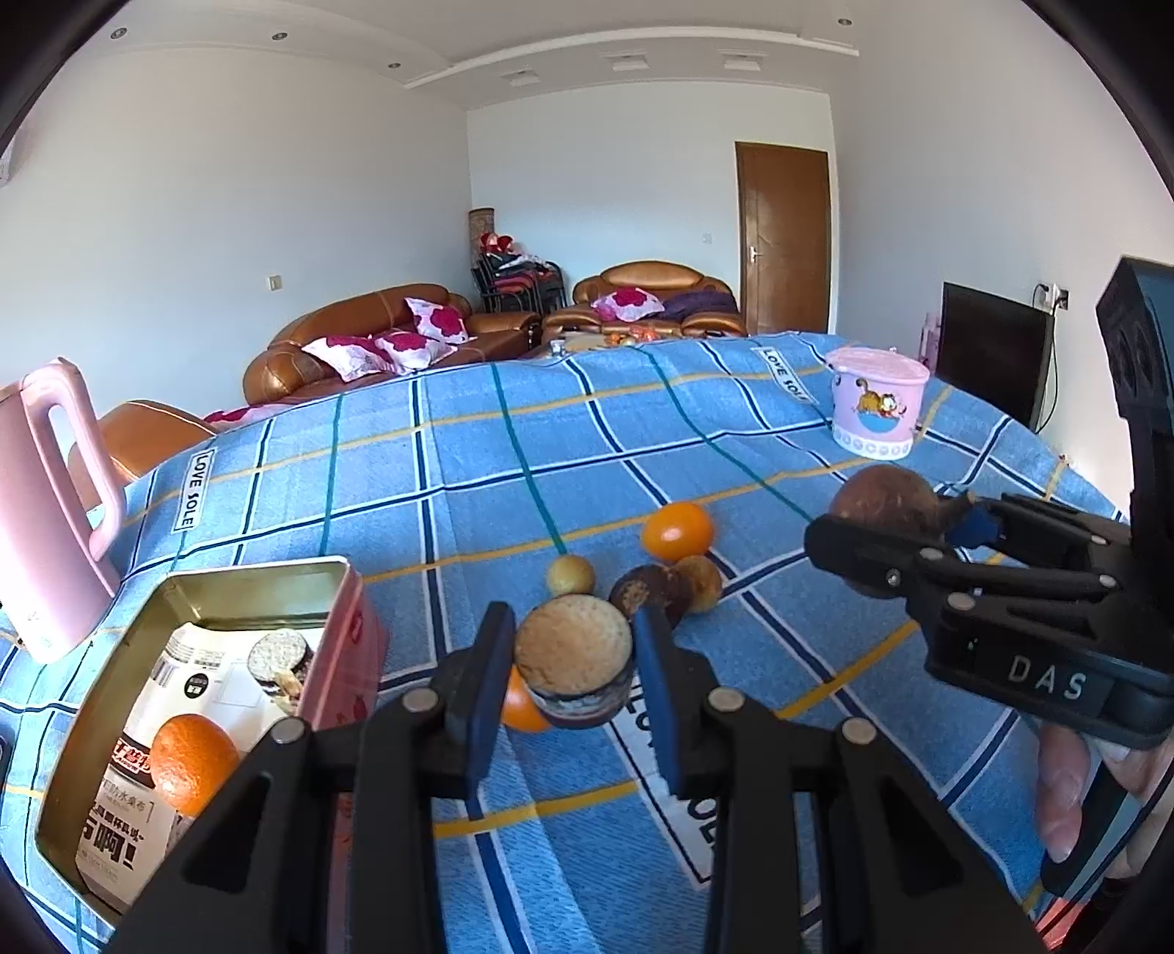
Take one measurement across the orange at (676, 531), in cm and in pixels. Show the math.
Physical size ≈ 4.1 cm
Opposite edges: (641, 542), (712, 521)
Size in the image = √((712 − 641)² + (542 − 521)²) = 74 px
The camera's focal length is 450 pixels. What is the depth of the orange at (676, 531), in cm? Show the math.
Distance from the camera = focal length × physical size ÷ size in the image = 450 × 4.1 ÷ 74 = 24.9 cm
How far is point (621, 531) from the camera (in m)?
0.277
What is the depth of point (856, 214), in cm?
268.6
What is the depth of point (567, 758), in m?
0.150
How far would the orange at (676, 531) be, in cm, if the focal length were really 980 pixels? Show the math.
Distance from the camera = focal length × physical size ÷ size in the image = 980 × 4.1 ÷ 74 = 54.3 cm
